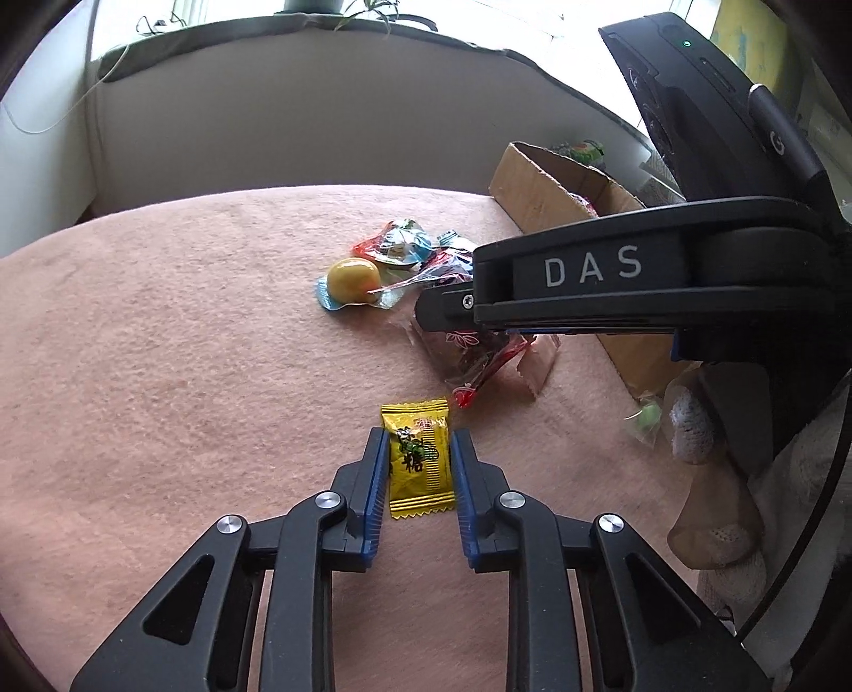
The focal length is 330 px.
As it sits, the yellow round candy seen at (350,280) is 17 mm tall.
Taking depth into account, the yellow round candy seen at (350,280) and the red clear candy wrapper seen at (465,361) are 68 mm apart.
